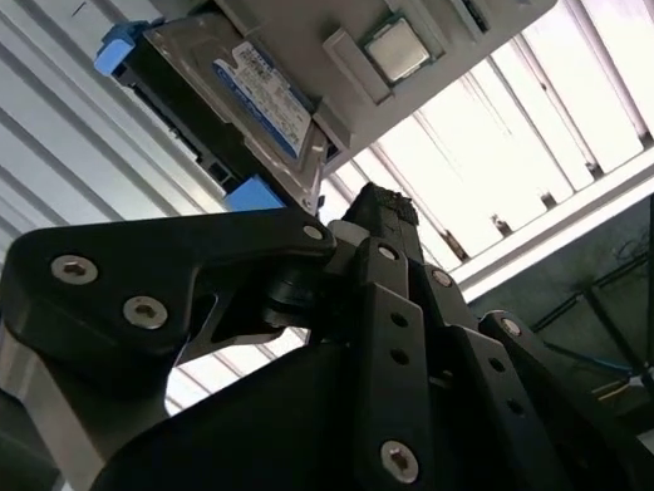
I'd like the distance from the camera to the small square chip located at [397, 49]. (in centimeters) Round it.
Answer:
32 cm
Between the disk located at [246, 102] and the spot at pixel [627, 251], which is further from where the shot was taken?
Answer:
the spot at pixel [627, 251]
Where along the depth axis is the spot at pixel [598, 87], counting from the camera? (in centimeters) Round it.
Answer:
34 cm
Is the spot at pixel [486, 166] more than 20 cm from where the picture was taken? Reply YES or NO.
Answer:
YES
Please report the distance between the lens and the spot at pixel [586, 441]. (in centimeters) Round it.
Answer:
9 cm
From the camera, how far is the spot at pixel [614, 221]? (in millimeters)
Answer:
1264 mm
